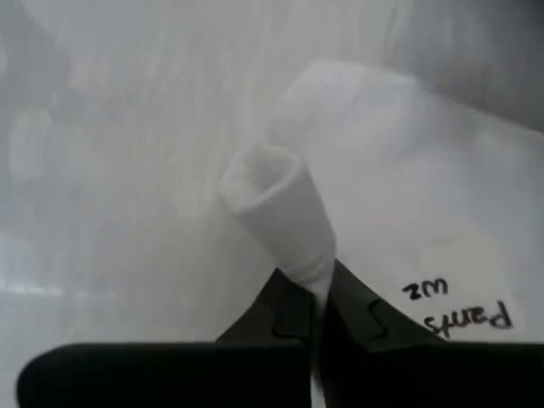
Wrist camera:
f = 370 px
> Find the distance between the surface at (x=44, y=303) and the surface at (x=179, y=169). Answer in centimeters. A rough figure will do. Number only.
8
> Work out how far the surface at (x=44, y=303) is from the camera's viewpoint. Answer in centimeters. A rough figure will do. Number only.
15
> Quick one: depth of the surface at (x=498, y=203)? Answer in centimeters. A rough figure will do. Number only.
15
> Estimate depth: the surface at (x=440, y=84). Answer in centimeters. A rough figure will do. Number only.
16
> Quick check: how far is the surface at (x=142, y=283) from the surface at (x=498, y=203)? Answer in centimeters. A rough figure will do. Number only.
15
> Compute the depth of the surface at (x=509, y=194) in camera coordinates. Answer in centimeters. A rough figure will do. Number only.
15
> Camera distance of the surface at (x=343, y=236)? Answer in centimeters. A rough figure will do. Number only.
15
